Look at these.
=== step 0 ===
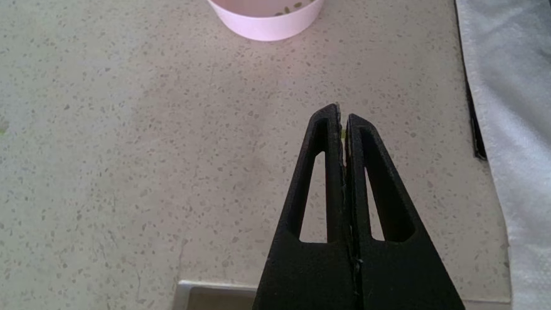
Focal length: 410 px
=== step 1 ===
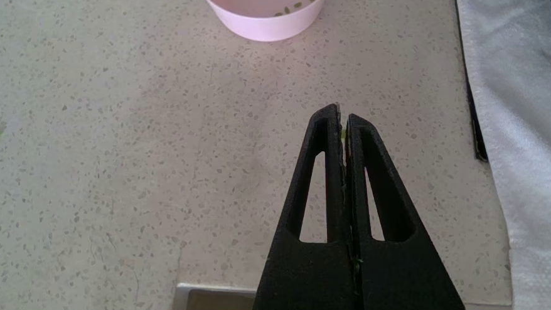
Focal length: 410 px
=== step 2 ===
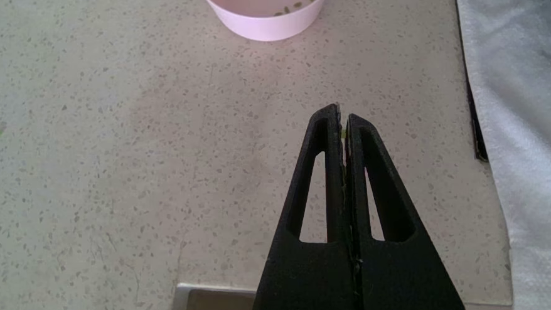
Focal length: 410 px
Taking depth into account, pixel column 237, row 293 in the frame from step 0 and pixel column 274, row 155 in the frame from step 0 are 10.3 centimeters apart.
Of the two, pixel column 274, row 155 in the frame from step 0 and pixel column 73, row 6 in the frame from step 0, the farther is pixel column 73, row 6 in the frame from step 0.
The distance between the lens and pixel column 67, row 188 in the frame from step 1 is 32.0 centimeters.
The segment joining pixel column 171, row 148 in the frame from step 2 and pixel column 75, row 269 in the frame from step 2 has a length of 10.7 centimeters.
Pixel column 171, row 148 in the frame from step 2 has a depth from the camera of 32.7 centimeters.
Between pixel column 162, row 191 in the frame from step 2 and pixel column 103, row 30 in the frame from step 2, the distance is 16.8 centimeters.
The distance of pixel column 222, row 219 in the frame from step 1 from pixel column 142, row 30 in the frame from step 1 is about 19.2 centimeters.
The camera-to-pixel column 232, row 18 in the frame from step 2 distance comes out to 32.2 centimeters.
